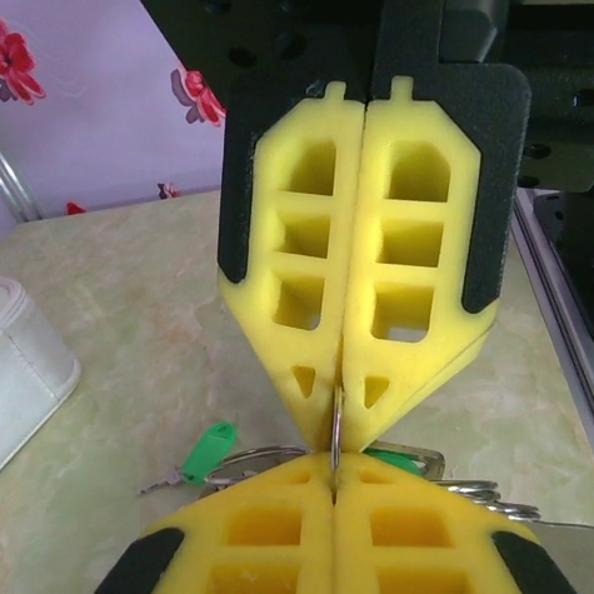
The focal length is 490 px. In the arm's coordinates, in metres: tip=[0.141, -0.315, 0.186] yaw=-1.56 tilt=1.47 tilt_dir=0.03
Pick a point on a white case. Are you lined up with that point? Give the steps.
White case: pixel (1, 369)
Where the gripper would land, going straight down: (334, 447)
Offset right in the picture ≈ -0.267 m
Offset up in the picture ≈ 0.186 m
Picture right, in the arm's axes = (cos(yaw), sin(yaw)) = (cos(-1.56), sin(-1.56)) = (0.011, -1.000)
Picture up, in the arm's axes = (-sin(yaw), cos(yaw)) = (1.000, 0.011)
Move = offset right × picture right + offset up × picture up = -0.267 × (0.011, -1.000) + 0.186 × (1.000, 0.011) = (0.183, 0.269) m
Target = tip + move = (0.141, -0.315) + (0.183, 0.269) = (0.324, -0.046) m
Length of the move = √(0.183² + 0.269²) = 0.325 m
Lined up (within 0.02 m)? 0.325 ≥ 0.02, so no
